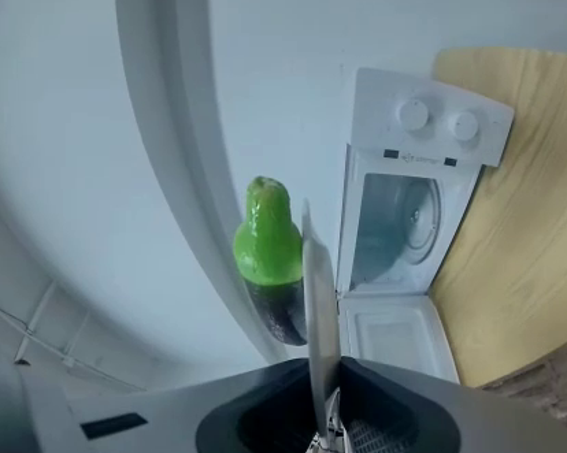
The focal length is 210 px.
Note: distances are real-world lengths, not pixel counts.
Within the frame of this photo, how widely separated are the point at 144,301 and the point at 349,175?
1.345 metres

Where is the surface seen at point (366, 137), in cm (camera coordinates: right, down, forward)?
(10.1, -11.8, 24.5)

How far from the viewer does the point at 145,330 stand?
4.931 feet

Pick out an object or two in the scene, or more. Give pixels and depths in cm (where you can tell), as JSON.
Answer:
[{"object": "eggplant", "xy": [280, 308], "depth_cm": 9.9}, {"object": "plate", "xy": [318, 303]}]

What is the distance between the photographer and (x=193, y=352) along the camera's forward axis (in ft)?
5.693

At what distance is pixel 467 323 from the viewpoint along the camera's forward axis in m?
0.268

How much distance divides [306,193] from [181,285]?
710mm

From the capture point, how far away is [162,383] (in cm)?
203.6

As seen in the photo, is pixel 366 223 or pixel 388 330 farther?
pixel 366 223

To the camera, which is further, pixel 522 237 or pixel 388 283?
pixel 388 283

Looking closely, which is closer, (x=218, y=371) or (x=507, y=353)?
(x=507, y=353)

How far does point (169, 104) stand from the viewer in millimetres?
597

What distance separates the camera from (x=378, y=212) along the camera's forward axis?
1.951ft

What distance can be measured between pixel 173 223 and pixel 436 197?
76.0 cm

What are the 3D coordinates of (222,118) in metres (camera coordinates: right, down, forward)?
(-0.193, -0.328, 0.616)

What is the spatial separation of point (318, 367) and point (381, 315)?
0.397 metres

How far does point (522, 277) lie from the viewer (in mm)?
165

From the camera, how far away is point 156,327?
1.404 metres
